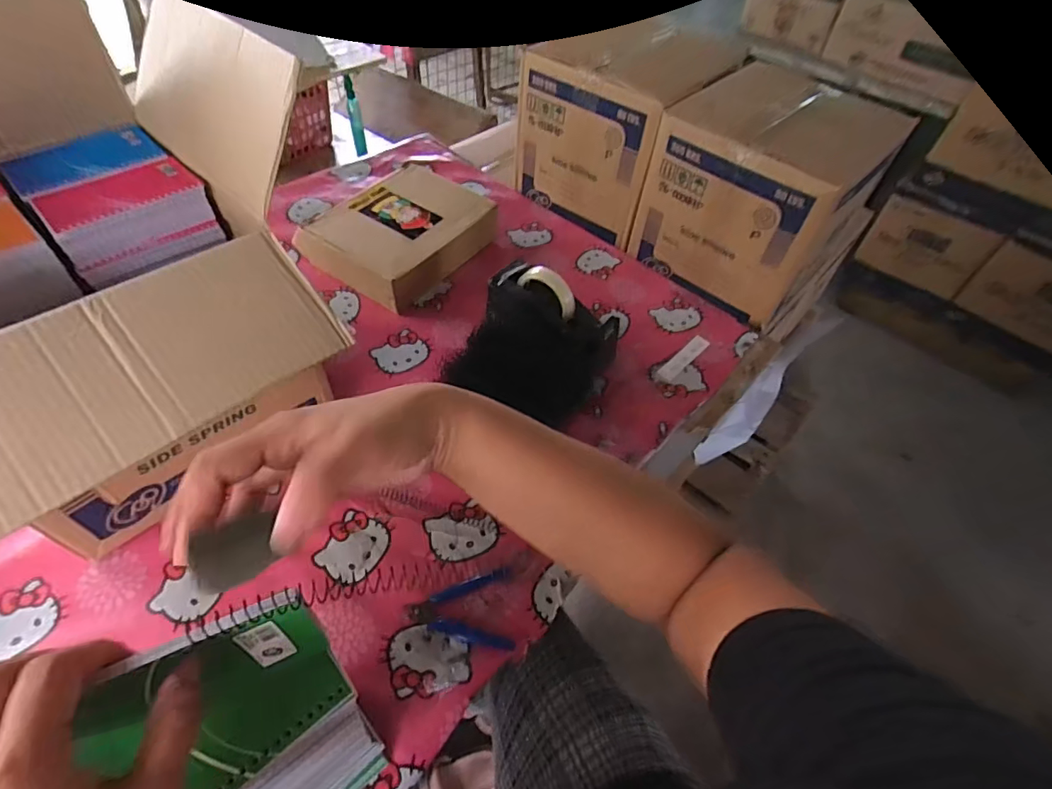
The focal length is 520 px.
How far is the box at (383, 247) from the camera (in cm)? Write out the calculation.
Edges: (294, 246), (496, 207)
Physical size parallel to the image plane: about 35.6 cm
Size in the image = sqrt((496 - 294)^2 + (246 - 207)^2) = 206 px
Distance = focal length * physical size / size in the image = 520 * 35.6 / 206 = 89.9 cm
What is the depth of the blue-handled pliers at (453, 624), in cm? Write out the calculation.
Edges: (412, 609), (515, 647)
Physical size parallel to the image plane: about 11.9 cm
Size in the image = sqrt((515 - 412)^2 + (647 - 609)^2) = 110 px
Distance = focal length * physical size / size in the image = 520 * 11.9 / 110 = 56.3 cm
